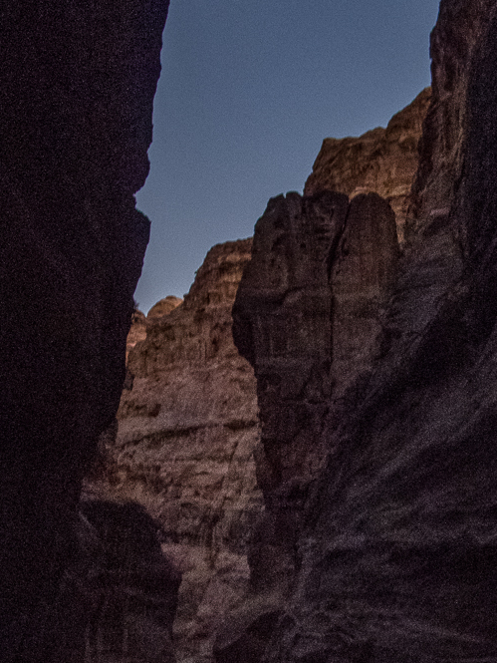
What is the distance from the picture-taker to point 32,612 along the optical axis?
9.10m

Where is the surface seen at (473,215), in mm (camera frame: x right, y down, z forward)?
(5020, -2556, 15467)

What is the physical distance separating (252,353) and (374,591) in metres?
18.0

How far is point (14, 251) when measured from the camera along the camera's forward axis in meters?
7.18

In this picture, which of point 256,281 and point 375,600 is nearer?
point 375,600

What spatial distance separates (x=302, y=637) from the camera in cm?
1649

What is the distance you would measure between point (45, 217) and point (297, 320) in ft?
73.8

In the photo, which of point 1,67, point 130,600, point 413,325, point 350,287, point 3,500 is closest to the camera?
point 1,67

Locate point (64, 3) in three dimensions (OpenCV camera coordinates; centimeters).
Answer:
(-169, -304, 709)

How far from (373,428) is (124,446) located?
1628 inches

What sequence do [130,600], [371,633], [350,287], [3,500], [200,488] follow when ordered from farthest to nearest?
[200,488]
[350,287]
[130,600]
[371,633]
[3,500]

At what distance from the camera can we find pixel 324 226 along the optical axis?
31241 mm

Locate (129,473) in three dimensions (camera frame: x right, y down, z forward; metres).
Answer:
(-8.80, 10.73, 53.53)

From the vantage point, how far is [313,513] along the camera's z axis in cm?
2080

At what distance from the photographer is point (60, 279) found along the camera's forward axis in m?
8.10

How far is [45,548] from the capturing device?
932 cm

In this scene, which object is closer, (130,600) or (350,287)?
(130,600)

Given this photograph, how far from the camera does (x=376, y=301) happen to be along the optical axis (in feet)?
95.2

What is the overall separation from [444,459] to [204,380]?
44.7 m

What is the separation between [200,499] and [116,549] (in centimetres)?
2419

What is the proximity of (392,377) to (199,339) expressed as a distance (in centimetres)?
4390

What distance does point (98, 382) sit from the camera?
1022 cm

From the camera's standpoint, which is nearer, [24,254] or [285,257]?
[24,254]
